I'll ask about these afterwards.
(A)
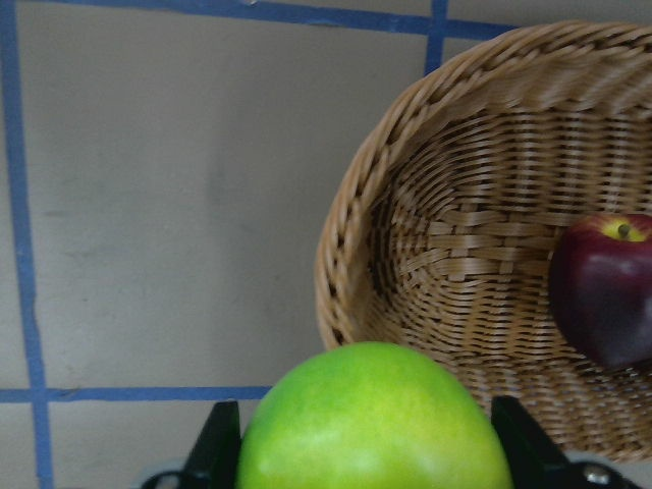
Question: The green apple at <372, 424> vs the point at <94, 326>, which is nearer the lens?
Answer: The green apple at <372, 424>.

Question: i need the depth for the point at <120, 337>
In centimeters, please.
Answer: Approx. 29.9 centimeters.

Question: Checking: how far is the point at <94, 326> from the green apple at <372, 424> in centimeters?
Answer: Approx. 23.7 centimeters.

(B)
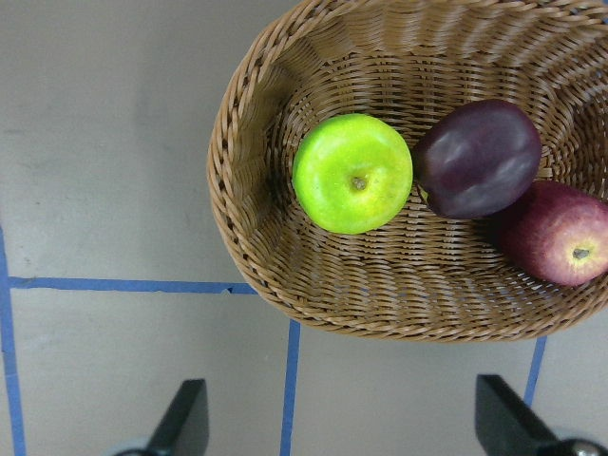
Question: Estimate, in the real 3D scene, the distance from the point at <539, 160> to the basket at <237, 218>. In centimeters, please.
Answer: Approx. 19.9 centimeters.

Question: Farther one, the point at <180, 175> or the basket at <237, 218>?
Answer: The point at <180, 175>.

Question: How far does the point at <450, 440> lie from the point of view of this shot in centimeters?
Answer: Approx. 43.9 centimeters.

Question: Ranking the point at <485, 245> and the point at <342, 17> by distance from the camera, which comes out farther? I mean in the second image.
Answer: The point at <485, 245>.

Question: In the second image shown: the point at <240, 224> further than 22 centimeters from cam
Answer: Yes.

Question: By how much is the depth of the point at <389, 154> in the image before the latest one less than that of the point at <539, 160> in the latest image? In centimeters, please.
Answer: 6.3 centimeters.

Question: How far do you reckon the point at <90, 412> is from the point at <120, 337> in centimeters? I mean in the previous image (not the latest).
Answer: Approx. 5.8 centimeters.

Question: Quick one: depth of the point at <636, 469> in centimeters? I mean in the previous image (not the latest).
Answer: Approx. 38.0 centimeters.

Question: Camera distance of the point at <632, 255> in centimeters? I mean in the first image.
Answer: Approx. 25.1 centimeters.

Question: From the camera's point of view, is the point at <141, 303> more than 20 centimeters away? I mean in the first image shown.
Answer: Yes.

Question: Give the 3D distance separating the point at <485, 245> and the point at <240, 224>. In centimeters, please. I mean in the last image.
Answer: Approx. 21.7 centimeters.

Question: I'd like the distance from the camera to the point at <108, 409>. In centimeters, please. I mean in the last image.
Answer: Approx. 38.9 centimeters.

